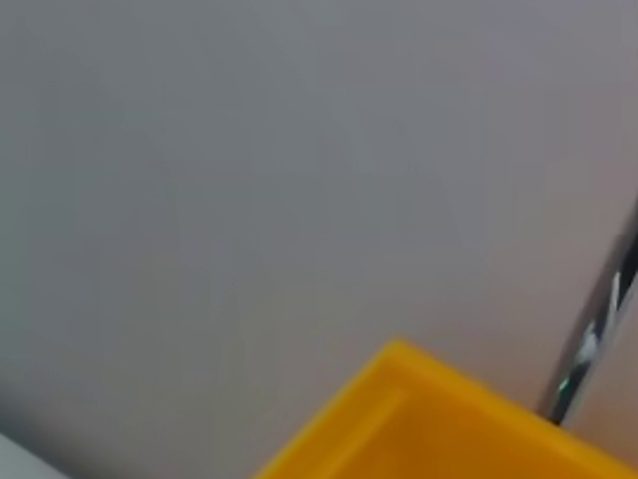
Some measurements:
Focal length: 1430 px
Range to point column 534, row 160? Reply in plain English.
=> Point column 534, row 160 appears at a camera distance of 32.4 cm.
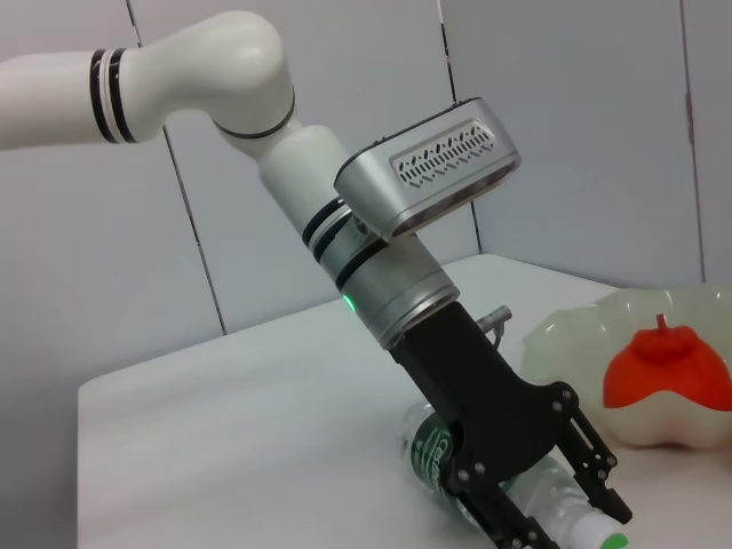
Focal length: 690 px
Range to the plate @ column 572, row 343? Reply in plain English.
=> The plate @ column 572, row 343 appears at a camera distance of 60.1 cm.
